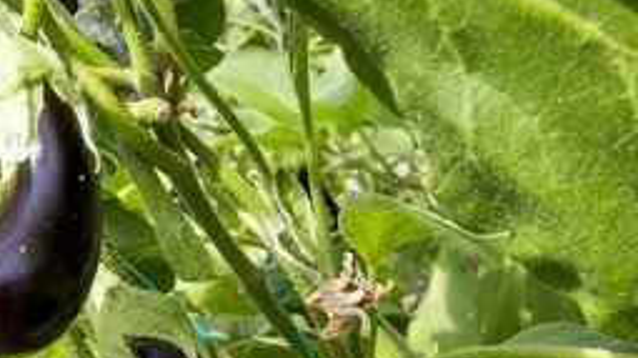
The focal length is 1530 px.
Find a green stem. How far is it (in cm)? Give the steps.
Location: (311, 146)
Opposite edges: (296, 21), (331, 276)
Size in the image = sqrt((331 - 296)**2 + (276 - 21)**2) = 257 px
Actual size ~ 9.7 cm
Depth = focal length * actual size / size in the image = 1530 * 9.7 / 257 = 57.7 cm
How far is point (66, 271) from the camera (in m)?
0.493
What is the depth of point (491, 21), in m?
0.398
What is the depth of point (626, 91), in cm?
39.6
